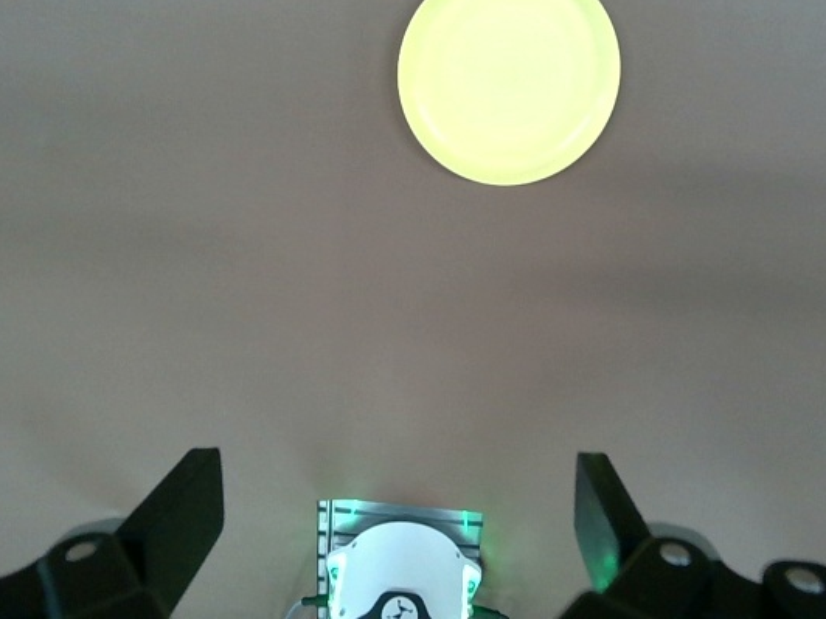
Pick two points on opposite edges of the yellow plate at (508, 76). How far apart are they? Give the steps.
Real size: about 18.5 cm
Edges: (398, 70), (618, 70)
Size in pixels = 618 - 398 = 220 px
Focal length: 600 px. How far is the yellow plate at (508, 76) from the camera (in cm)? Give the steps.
Depth = focal length * real size / size in pixels = 600 * 18.5 / 220 = 50.5 cm
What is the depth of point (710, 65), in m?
0.51
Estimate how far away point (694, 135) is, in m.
0.53
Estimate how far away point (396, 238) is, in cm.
57.5
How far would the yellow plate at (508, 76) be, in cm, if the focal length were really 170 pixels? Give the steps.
Depth = focal length * real size / size in pixels = 170 * 18.5 / 220 = 14.3 cm
